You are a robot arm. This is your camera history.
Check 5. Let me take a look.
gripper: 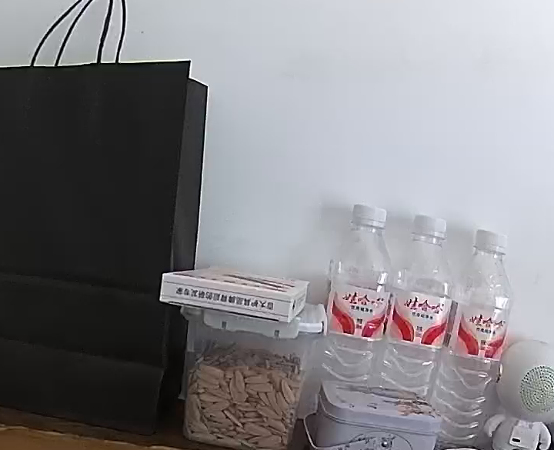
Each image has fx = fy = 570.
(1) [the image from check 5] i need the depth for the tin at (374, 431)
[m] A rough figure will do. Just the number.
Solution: 0.44
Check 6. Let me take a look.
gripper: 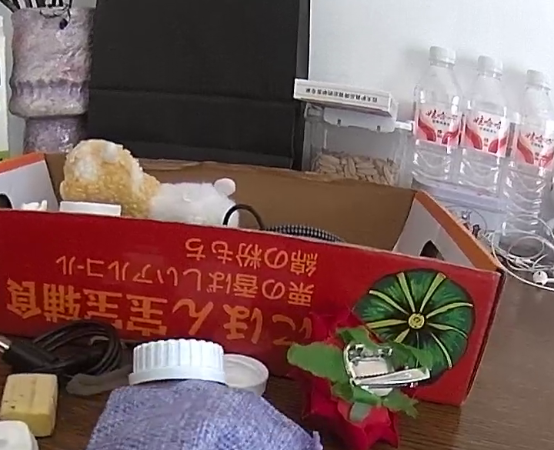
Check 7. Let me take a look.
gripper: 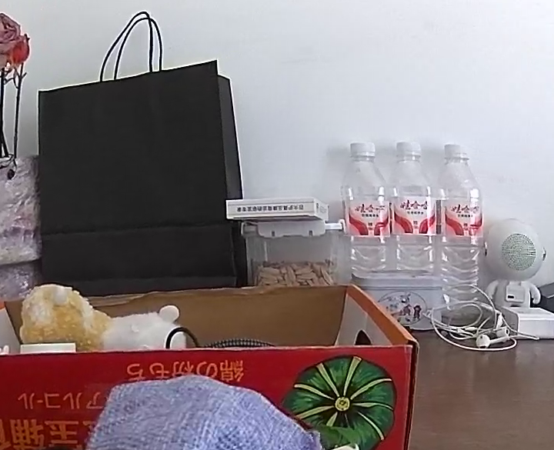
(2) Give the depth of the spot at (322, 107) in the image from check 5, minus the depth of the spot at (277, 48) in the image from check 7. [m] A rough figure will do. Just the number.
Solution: -0.20
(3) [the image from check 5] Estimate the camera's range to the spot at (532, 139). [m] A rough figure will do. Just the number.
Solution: 0.57
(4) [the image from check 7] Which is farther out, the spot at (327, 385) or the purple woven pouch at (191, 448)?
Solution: spot at (327, 385)
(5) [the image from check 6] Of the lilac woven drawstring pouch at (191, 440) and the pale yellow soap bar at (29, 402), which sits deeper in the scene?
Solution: pale yellow soap bar
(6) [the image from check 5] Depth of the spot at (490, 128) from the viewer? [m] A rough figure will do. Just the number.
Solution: 0.57
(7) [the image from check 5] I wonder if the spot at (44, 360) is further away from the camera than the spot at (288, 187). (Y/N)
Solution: N
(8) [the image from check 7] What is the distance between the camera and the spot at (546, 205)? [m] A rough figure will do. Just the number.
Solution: 0.76
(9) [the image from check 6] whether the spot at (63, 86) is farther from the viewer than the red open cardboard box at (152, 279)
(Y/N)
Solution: Y
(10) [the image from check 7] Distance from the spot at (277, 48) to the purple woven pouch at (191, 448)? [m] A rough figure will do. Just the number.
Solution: 0.73
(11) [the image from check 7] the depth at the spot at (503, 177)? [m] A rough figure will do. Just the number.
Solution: 0.76
